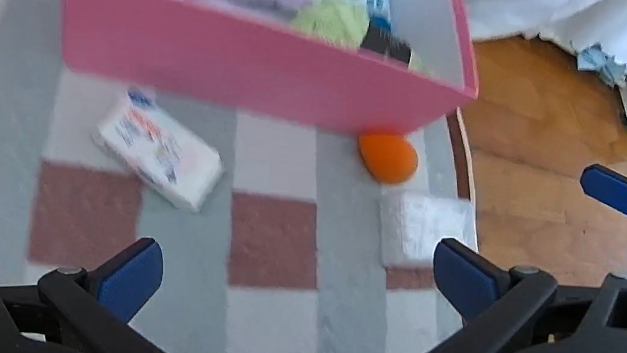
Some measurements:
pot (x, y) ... not visible
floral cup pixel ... not visible
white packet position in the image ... 426,225
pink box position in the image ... 229,68
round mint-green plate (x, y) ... round mint-green plate not visible
